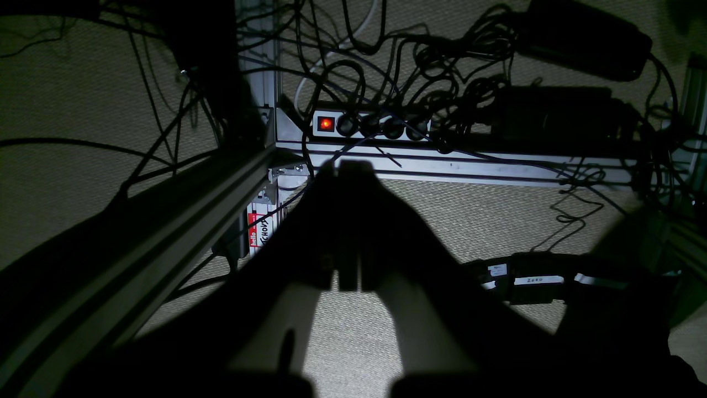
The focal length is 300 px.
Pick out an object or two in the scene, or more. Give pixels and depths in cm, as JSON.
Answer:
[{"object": "aluminium frame rail", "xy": [470, 166], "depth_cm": 55.6}]

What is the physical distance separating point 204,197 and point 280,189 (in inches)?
11.01

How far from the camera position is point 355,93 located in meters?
0.56

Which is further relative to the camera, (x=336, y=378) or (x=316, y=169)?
(x=336, y=378)

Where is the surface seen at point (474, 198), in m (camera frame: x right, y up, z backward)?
(0.248, 0.002, -0.626)

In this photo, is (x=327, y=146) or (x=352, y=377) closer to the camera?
(x=327, y=146)

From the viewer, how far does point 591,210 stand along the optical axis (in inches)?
25.11

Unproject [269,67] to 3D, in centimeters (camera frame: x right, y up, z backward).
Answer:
(-14.3, 22.2, -51.0)

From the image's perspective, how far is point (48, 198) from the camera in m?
0.68

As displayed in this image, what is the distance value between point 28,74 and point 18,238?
0.40 metres

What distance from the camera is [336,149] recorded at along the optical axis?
0.55m

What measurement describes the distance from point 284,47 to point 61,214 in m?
0.66

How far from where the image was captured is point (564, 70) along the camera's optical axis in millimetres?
546

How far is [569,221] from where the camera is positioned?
0.65 metres

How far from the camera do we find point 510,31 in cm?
52.3

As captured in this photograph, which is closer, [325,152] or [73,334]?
[73,334]

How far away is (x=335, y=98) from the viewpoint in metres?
0.55

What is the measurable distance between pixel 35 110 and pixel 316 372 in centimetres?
88.1
